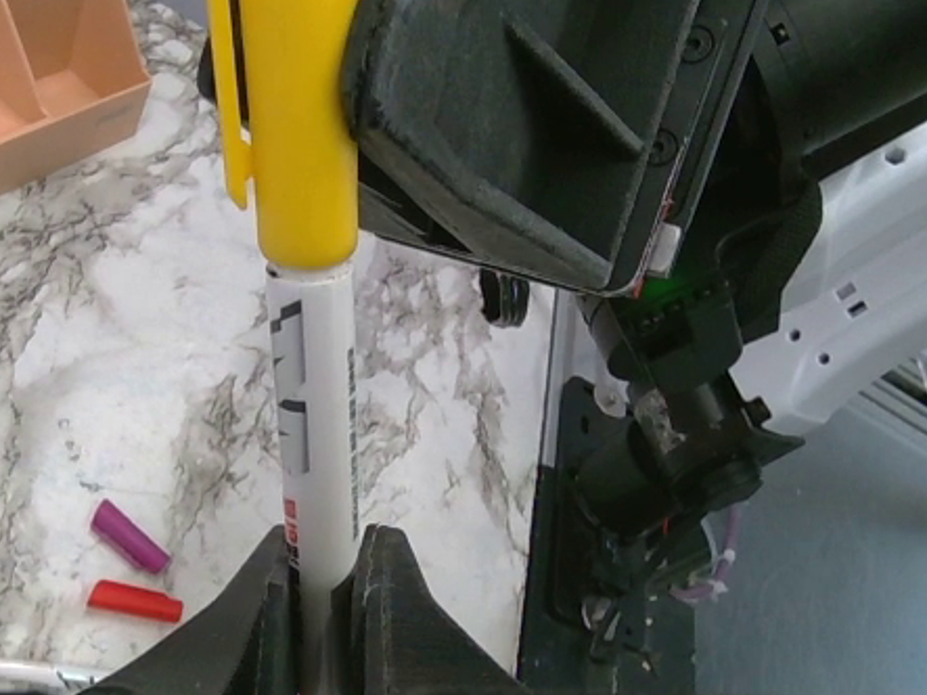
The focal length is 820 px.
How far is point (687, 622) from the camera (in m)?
0.534
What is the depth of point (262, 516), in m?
0.429
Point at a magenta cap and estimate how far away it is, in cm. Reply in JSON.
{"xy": [111, 526], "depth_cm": 37.8}
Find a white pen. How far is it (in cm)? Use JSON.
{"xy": [53, 675], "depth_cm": 33.5}
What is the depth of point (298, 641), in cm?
11.2
